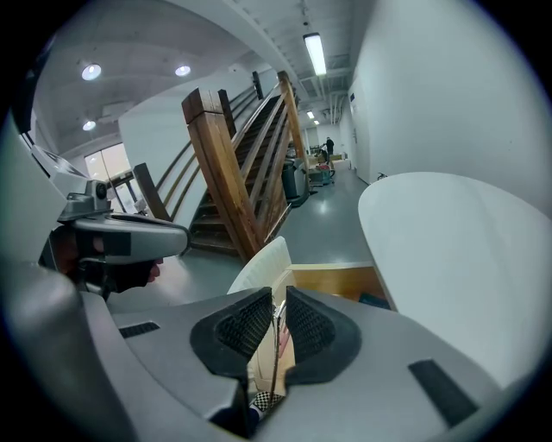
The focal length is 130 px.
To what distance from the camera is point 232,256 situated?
1.383 metres

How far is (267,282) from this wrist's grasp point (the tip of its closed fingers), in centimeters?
14.6

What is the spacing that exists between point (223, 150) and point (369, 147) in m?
2.399

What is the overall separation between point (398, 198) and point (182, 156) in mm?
2489

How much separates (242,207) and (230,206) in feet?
0.261

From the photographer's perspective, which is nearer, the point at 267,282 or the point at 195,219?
the point at 267,282

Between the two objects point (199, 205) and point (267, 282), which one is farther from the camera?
point (199, 205)

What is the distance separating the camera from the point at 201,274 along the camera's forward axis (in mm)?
1237

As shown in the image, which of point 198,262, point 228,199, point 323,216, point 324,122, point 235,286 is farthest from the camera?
point 324,122

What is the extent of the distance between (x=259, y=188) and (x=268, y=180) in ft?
1.509

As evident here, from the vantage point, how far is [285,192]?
2.030 metres

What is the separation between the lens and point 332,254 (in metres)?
1.128

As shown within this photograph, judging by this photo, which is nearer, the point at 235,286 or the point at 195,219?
the point at 235,286

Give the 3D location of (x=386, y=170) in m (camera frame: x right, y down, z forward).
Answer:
(1.367, -0.683, 1.333)

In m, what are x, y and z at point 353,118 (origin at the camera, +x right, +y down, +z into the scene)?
(1.719, -2.475, 2.346)

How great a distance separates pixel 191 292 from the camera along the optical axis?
1047mm

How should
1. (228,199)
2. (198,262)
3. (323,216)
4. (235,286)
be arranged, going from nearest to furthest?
1. (235,286)
2. (228,199)
3. (198,262)
4. (323,216)

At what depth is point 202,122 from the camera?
0.509 m

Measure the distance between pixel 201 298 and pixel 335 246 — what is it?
4.375ft

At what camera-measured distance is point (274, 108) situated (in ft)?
4.377

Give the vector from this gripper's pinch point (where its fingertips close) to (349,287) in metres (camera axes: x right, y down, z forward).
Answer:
(0.164, 0.092, 0.152)

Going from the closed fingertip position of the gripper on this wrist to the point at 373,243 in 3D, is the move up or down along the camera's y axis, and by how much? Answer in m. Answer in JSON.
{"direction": "up", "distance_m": 0.035}

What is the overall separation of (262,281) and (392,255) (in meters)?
0.202

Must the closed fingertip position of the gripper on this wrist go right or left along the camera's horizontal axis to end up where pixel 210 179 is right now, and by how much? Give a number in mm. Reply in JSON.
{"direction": "left", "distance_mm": 395}

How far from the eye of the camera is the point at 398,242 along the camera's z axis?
0.097 metres

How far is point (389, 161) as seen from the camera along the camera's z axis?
1201 mm

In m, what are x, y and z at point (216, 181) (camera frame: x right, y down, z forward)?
(-0.357, -0.237, 0.677)
